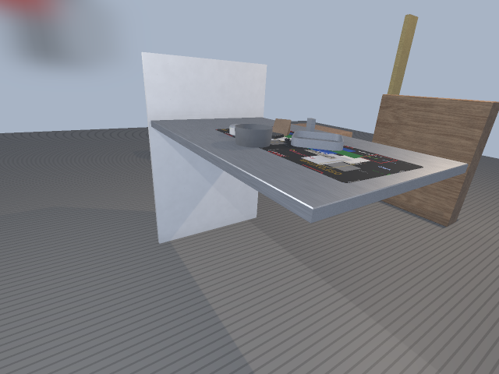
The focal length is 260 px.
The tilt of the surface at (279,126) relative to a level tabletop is 39 deg.
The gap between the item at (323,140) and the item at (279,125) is 43 millimetres.
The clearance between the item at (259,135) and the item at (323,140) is 69 millimetres.
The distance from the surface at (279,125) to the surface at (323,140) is 195 millimetres.
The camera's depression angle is 22 deg.
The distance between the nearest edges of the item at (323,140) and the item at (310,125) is 157 millimetres.
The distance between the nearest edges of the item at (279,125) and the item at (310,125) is 117 millimetres.
